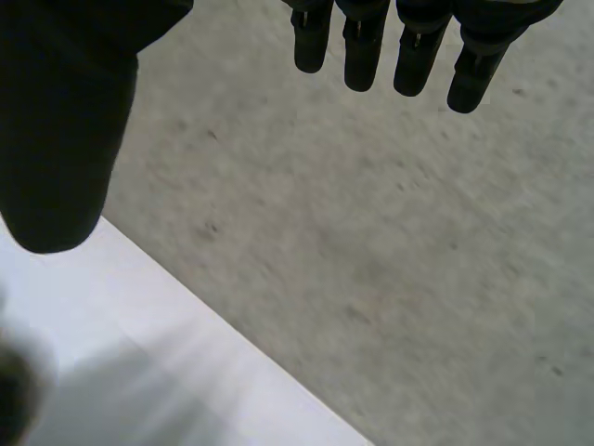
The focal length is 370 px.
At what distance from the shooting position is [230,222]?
17.94 inches

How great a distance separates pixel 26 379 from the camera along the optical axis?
0.599 ft

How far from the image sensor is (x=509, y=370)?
0.436 meters

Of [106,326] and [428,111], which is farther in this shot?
[428,111]

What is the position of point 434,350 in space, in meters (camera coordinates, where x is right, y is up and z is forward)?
(0.171, -0.158, 0.441)

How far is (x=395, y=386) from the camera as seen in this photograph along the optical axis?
44.3 cm

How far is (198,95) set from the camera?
0.459m

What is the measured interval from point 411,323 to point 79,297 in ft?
1.165

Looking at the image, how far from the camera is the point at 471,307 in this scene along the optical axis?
1.441 feet

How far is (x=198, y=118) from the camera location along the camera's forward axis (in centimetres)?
45.9

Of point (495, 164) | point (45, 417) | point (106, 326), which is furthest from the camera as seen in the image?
point (495, 164)

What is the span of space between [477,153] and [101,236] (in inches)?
17.62

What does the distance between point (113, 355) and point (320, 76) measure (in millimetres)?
372

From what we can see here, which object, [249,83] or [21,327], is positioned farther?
[249,83]

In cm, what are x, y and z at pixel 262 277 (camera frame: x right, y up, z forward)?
(-3.9, -7.1, 45.3)

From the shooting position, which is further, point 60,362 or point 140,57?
point 140,57

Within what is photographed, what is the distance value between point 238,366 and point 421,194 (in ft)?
0.940

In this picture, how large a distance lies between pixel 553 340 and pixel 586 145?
23.7cm

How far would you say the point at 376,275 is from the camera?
17.54 inches

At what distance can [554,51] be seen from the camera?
17.20 inches

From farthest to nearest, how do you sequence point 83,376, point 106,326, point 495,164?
1. point 495,164
2. point 106,326
3. point 83,376

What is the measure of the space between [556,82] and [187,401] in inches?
20.54

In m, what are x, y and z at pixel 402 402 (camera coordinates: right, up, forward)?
(0.132, -0.223, 0.442)
